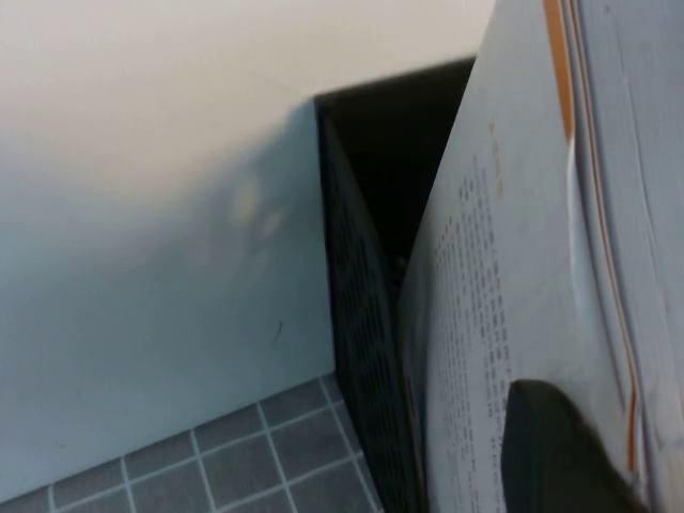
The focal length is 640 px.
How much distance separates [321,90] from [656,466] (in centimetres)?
22.8

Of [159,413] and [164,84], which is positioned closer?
[164,84]

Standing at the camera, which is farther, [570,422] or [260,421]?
[260,421]

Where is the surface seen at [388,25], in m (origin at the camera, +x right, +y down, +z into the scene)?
(0.021, -0.100, 0.270)

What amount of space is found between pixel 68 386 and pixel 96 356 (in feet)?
0.109

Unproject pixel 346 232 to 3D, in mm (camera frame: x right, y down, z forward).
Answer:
(4, -16, 313)

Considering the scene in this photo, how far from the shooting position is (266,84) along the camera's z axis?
27.0 centimetres

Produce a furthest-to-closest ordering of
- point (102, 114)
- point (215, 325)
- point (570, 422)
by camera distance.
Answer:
point (215, 325) > point (102, 114) > point (570, 422)

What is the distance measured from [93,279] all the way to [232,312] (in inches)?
3.72

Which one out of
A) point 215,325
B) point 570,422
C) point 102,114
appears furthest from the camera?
point 215,325

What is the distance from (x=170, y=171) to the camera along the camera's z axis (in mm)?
286

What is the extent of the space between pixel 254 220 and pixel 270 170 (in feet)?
0.113

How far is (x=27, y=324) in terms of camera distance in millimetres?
329

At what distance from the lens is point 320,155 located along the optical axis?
1.035 feet

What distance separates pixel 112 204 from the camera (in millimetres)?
288

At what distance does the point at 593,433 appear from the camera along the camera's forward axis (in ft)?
0.318

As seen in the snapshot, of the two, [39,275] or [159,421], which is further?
[159,421]

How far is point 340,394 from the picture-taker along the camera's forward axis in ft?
1.697

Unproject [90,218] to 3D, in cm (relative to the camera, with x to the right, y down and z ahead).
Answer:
(-11.0, -2.1, 28.9)

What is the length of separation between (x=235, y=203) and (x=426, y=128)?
103mm

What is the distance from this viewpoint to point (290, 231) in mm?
353

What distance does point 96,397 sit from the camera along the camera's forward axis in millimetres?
416
